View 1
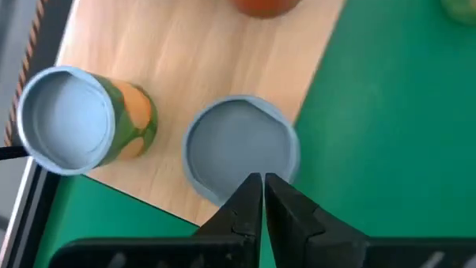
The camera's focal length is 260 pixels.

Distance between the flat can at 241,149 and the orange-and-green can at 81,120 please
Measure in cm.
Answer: 10.2
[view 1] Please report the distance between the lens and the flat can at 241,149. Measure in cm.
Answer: 14.6
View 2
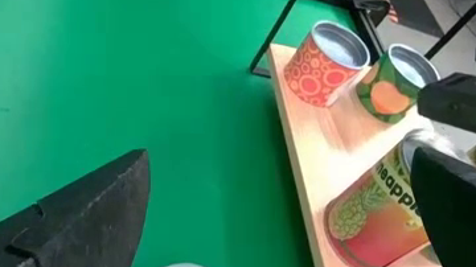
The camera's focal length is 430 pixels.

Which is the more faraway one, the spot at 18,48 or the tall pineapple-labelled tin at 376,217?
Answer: spot at 18,48
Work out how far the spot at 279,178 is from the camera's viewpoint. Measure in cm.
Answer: 41.1
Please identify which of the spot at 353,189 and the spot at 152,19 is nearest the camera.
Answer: spot at 353,189
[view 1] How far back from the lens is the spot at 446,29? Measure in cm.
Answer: 21.8
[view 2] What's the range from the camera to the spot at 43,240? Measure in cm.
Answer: 6.5
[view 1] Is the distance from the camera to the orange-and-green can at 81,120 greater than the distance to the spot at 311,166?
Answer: no
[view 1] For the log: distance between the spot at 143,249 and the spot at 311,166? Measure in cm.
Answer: 22.0
